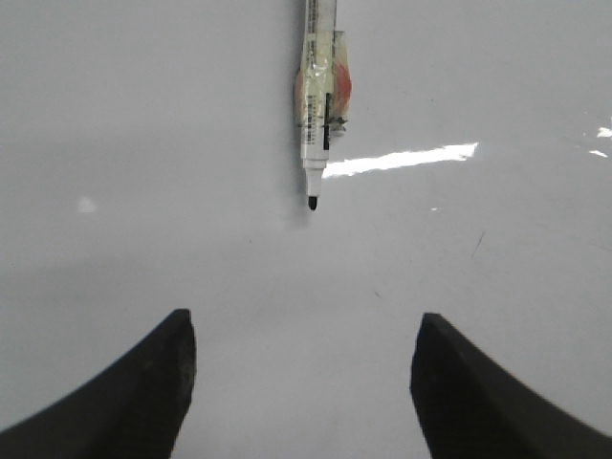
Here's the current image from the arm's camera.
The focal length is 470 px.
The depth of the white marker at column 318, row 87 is 23 cm.
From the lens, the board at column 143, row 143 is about 25 cm away.
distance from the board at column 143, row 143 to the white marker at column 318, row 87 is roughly 10 cm
